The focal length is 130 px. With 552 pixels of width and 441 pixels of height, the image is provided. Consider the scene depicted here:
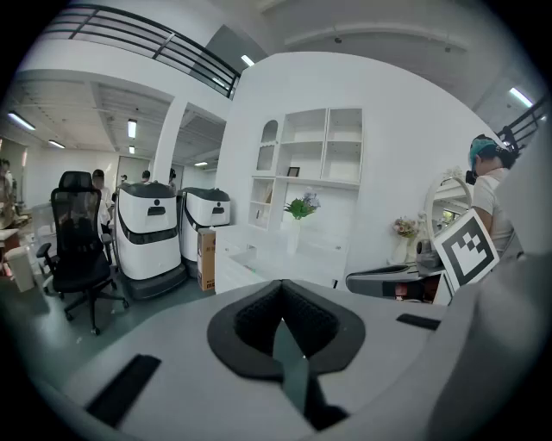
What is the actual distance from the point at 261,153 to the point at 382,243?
1.372 meters

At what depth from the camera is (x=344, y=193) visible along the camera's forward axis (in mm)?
1070

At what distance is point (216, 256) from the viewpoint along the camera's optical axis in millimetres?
1079

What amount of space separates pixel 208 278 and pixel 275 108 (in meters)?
2.151

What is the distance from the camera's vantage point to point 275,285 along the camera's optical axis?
0.317ft

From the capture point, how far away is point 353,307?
62 millimetres

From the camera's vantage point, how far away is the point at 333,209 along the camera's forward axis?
112.7 centimetres

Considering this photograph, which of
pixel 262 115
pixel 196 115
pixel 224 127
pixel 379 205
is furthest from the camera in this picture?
pixel 224 127

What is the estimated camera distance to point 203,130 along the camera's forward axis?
2.318 m

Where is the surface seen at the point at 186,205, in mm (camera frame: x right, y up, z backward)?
(-1028, 158, -1293)

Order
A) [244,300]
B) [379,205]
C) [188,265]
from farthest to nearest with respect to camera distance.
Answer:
[188,265] > [379,205] > [244,300]

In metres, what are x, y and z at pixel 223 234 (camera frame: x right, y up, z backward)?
(-0.437, -0.125, -1.006)

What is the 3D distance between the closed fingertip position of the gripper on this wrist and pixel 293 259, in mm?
628

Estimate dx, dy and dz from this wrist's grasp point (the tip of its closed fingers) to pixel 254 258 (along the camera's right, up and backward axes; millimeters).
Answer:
(-176, -227, -781)

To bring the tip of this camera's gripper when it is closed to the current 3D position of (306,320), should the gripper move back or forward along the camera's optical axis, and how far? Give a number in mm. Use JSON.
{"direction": "back", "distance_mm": 34}

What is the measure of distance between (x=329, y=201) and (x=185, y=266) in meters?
1.668

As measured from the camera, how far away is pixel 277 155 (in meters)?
1.100

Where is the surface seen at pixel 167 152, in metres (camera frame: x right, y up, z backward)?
(-1.461, 0.887, -1.312)

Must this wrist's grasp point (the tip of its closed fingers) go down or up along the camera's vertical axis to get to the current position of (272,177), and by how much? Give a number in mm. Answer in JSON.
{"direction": "up", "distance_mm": 434}

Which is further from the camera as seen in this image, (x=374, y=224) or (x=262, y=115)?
(x=262, y=115)

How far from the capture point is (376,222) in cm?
92.8

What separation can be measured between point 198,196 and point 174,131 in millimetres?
1102

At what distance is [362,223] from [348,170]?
0.474 metres

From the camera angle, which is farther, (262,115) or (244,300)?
(262,115)

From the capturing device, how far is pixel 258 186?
1.366 m

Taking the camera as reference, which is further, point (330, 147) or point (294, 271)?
point (330, 147)

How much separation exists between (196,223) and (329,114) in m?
1.642
